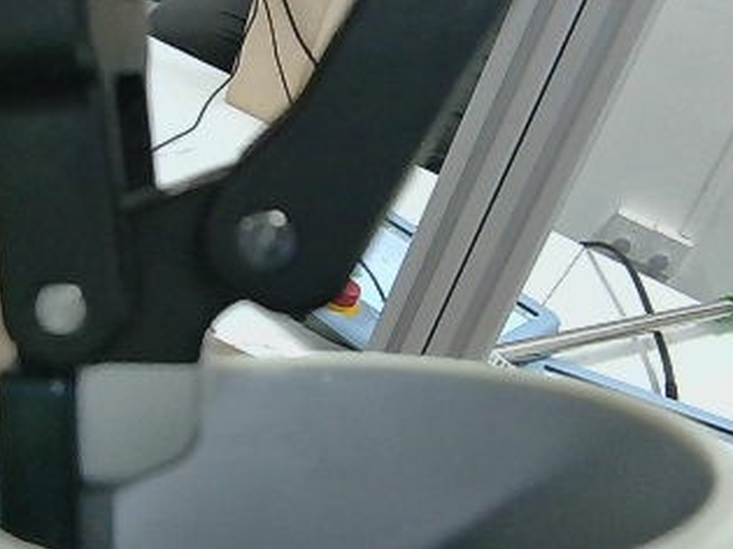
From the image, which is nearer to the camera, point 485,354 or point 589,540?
point 589,540

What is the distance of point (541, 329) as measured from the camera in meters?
1.01

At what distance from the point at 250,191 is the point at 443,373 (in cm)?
6.0

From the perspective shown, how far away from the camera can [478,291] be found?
586 mm

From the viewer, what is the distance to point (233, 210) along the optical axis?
100 millimetres

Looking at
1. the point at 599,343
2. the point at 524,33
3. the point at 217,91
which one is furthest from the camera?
the point at 217,91

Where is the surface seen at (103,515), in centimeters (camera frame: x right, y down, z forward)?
(-2.7, 2.5, 10.9)

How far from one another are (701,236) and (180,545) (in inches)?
98.63

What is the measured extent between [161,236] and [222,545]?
0.223 ft

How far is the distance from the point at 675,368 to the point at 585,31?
665 mm

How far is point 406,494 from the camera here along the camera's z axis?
0.16m

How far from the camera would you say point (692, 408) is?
0.99 m

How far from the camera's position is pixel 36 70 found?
0.10 metres

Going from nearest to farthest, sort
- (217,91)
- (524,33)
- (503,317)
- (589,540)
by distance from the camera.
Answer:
(589,540) → (524,33) → (503,317) → (217,91)

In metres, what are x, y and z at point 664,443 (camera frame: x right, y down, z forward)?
(0.034, 0.020, 0.132)

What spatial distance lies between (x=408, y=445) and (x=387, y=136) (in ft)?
0.22

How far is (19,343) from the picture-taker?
0.10 m

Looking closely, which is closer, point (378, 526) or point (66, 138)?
point (66, 138)

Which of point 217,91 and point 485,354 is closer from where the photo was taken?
point 485,354

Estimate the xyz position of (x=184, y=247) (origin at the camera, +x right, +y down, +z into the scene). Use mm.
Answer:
(-17, -3, 102)

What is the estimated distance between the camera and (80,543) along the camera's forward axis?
106 millimetres

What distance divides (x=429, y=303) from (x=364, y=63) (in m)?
0.51

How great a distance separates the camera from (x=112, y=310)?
0.331ft
